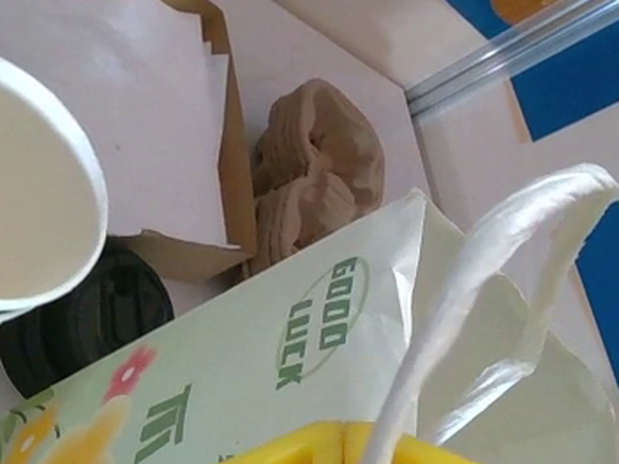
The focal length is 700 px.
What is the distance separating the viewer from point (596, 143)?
0.798 metres

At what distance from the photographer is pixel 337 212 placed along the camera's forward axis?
1.703 feet

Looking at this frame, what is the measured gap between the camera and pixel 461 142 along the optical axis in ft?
2.998

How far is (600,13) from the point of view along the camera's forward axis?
2.654 feet

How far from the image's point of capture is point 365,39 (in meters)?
0.832

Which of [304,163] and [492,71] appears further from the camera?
[492,71]

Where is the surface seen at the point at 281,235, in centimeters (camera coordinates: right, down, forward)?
(-1.8, 0.2, 45.7)

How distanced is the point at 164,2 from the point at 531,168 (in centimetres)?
51.3

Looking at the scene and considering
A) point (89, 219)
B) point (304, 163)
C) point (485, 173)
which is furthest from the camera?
point (485, 173)

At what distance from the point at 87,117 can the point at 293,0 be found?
392 millimetres

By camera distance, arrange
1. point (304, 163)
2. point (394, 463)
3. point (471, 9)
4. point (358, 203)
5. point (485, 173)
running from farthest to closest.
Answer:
1. point (485, 173)
2. point (471, 9)
3. point (358, 203)
4. point (304, 163)
5. point (394, 463)

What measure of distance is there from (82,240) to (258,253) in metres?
0.230

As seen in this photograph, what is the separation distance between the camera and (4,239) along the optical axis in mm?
222

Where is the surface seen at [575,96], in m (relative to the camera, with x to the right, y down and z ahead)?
(0.324, -0.165, 0.825)

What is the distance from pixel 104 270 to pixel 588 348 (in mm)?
581

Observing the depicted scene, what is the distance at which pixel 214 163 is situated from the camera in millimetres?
489

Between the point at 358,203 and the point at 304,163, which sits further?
the point at 358,203

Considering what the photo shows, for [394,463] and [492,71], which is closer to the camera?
[394,463]

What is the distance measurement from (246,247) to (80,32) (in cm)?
17.4

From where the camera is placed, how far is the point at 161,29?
0.502 meters

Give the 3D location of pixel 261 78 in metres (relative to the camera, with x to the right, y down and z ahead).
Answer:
(-0.045, -0.145, 0.652)

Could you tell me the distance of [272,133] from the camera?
54.0cm

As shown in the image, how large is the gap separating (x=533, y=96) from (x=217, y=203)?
540 mm
